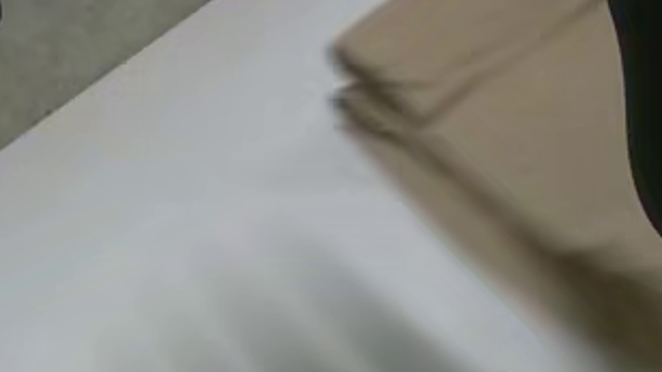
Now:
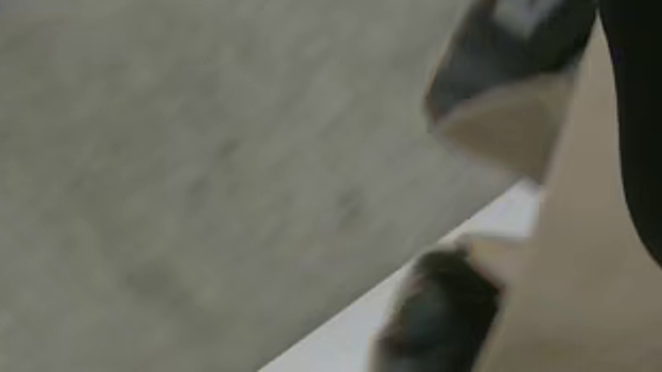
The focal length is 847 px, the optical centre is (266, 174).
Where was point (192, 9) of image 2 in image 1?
out of view
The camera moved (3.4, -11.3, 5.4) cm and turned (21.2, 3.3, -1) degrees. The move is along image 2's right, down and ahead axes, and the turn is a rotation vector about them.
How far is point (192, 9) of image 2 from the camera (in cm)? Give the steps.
Match in image 1: out of view, so can't triangulate
Depth by eye ≈ 68.0 cm
